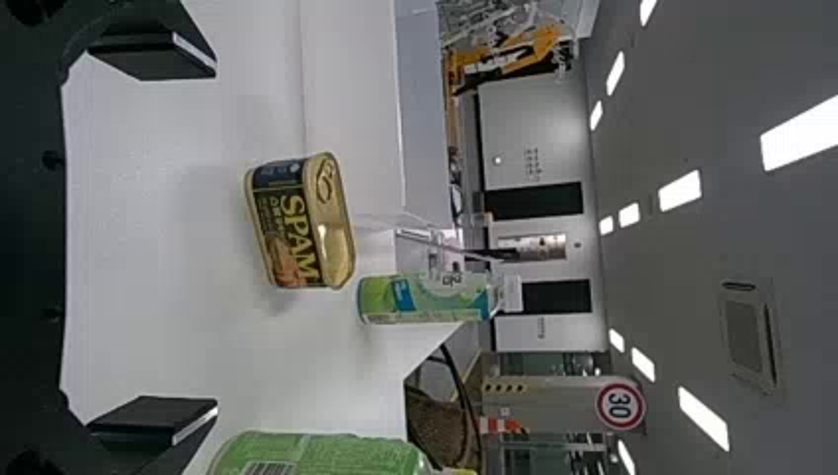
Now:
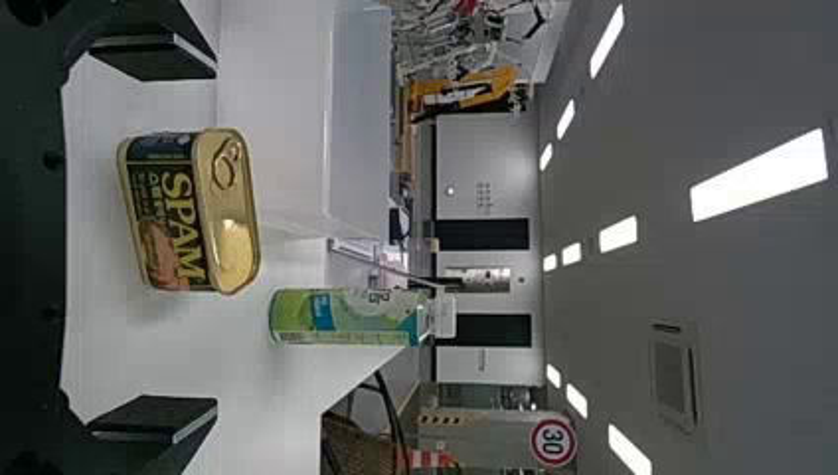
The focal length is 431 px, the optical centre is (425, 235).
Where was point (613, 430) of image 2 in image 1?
[684, 392]
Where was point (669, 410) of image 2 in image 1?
[744, 371]
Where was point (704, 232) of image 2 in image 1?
[777, 182]
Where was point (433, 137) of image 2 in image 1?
[476, 107]
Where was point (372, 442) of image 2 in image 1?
[443, 410]
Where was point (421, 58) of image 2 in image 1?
[459, 27]
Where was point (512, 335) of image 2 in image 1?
[571, 302]
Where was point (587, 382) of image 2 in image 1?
[654, 346]
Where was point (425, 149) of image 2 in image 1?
[469, 121]
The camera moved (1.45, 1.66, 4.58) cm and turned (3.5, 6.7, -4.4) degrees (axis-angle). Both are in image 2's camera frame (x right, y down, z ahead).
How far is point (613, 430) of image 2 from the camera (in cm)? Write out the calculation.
Same point in image 1: (684, 392)
Lens distortion: small
With the camera's turn undone = (684, 392) rotated by (-3.5, -6.7, 4.4) degrees = (612, 429)
Disparity in x = 612 − 613 = -1 px, too small to triangulate
Estimated depth ≈ 485.3 cm
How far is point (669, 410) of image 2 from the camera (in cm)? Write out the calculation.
Same point in image 1: (744, 371)
Lens distortion: small
With the camera's turn undone = (744, 371) rotated by (-3.5, -6.7, 4.4) degrees = (666, 410)
Disparity in x = 666 − 669 = -3 px, too small to triangulate
Estimated depth ≈ 366.8 cm
